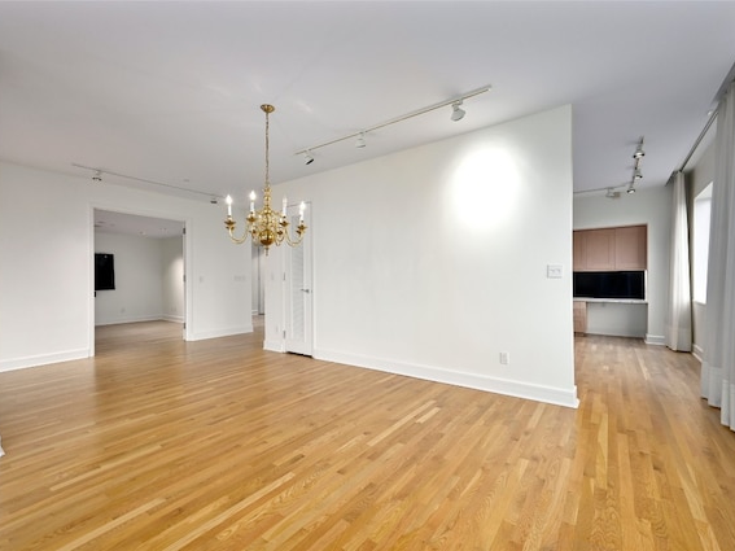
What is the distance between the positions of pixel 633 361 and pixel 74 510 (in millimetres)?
6442

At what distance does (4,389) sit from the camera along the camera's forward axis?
375cm

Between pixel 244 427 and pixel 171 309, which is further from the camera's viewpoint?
pixel 171 309

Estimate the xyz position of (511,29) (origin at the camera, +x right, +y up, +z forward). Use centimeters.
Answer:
(94, 162, 230)

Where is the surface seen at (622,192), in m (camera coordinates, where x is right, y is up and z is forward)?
(4.88, 1.59, 6.76)

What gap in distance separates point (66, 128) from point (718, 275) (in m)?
6.69

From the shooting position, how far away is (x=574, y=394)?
338 cm

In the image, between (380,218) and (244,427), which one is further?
(380,218)

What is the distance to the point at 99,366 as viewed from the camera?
482cm

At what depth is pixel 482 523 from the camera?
177 centimetres

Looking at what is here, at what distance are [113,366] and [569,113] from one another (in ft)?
21.2

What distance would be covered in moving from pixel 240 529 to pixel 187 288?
6110mm

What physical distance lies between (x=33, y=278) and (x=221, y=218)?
336 cm

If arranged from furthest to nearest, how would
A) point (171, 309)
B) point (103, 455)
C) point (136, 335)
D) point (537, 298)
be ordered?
point (171, 309)
point (136, 335)
point (537, 298)
point (103, 455)

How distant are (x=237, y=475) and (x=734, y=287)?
4.11 metres

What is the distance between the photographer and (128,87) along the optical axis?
2.87m

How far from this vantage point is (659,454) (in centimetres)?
248

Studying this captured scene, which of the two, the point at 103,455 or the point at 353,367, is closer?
the point at 103,455

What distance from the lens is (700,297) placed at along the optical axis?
5.67 meters

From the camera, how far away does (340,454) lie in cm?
242

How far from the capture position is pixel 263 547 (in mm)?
1559

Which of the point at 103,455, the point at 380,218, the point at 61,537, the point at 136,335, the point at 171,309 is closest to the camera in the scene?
the point at 61,537

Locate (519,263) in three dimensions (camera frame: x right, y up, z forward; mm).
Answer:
(1581, 123, 3655)
